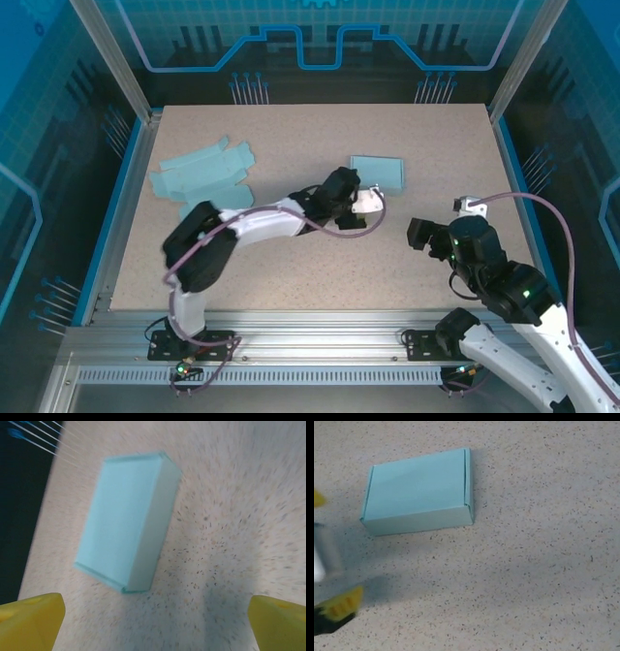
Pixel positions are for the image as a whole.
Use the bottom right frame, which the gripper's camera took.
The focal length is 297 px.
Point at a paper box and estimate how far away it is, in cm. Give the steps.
Pixel: (417, 490)
Opposite edges: (363, 501), (473, 485)
Size in the image = sqrt((473 - 363)**2 + (501 - 485)**2) = 111 px
Actual size ~ 15.7 cm
Distance from the camera = focal length * actual size / size in the image = 297 * 15.7 / 111 = 42.0 cm
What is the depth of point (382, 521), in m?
0.403
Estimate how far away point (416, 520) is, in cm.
39.7
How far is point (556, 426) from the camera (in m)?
0.442
